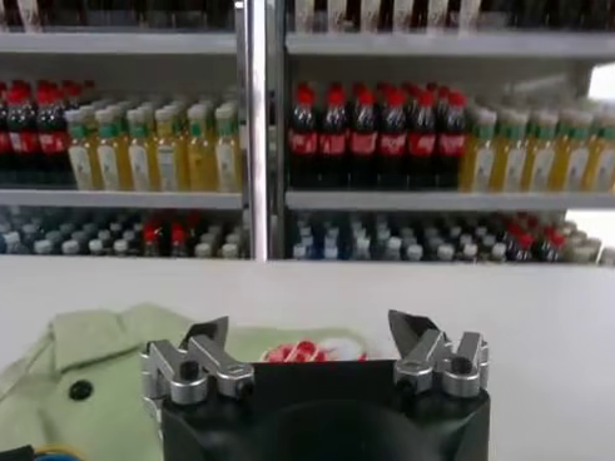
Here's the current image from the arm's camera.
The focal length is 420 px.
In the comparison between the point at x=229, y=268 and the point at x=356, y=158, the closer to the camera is the point at x=229, y=268.
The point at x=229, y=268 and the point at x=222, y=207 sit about 559 mm from each other.
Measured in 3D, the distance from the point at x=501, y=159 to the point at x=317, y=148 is 446 mm.
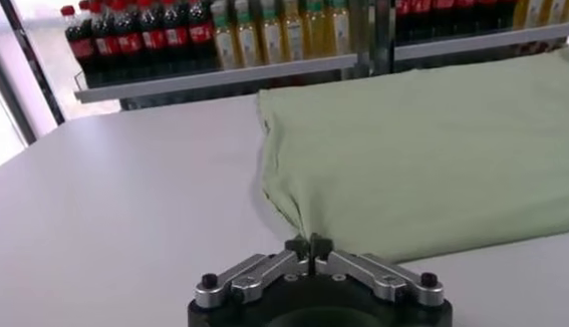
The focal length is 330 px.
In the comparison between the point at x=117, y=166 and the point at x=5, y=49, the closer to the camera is the point at x=117, y=166.
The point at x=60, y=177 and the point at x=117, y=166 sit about 55 mm from each other.
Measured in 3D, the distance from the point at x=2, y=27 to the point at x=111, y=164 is 1785 mm.
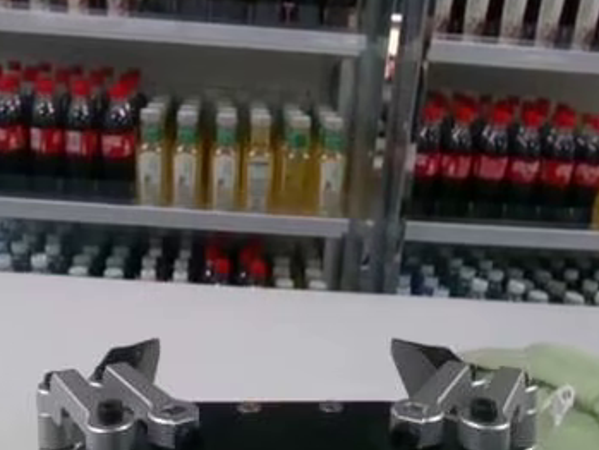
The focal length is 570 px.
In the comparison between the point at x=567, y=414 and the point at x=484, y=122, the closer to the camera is the point at x=567, y=414.
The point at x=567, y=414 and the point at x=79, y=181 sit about 963 mm from each other.
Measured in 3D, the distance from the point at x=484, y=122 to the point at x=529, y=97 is 383 mm.
